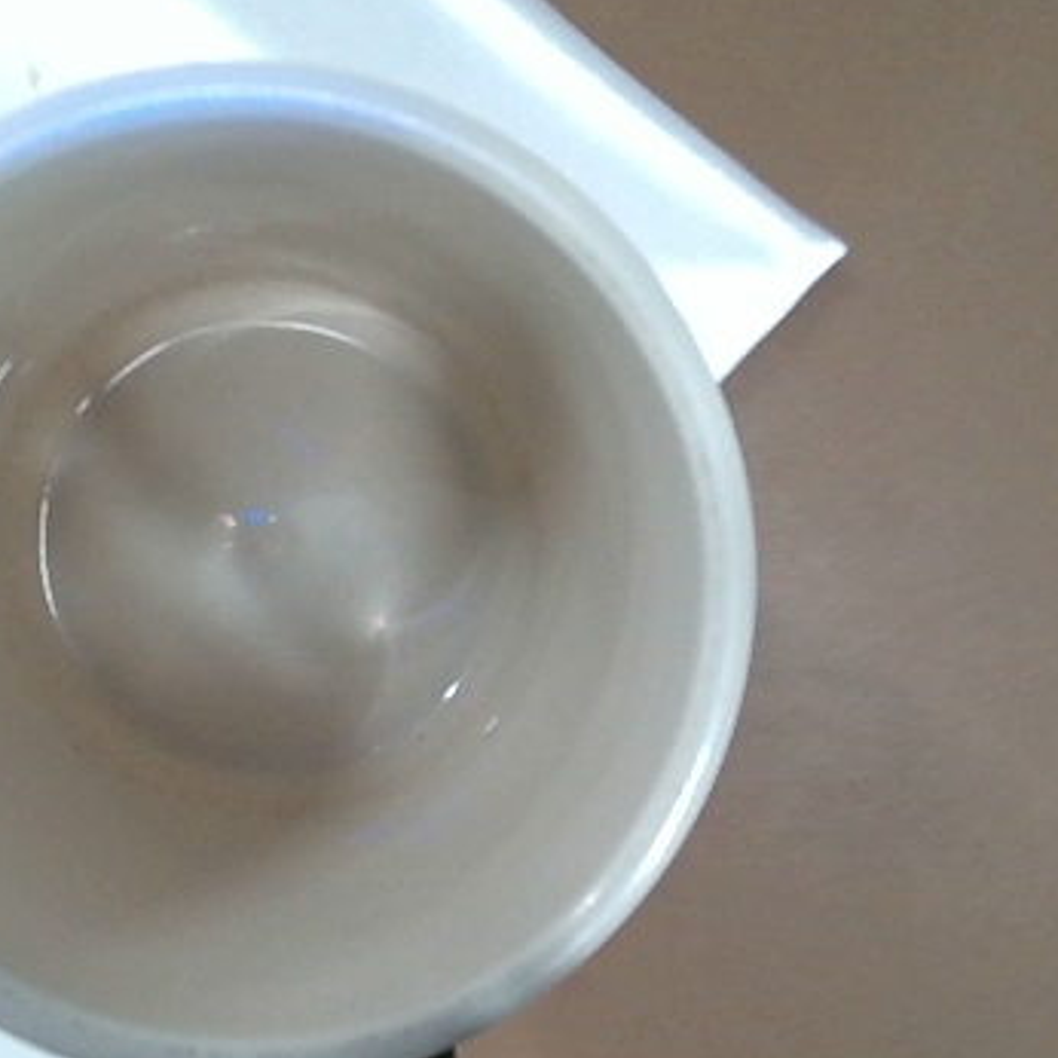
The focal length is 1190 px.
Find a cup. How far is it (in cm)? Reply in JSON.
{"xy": [243, 582], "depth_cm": 18.7}
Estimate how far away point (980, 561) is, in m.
0.24
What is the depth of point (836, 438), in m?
0.24
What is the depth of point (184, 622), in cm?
18.8
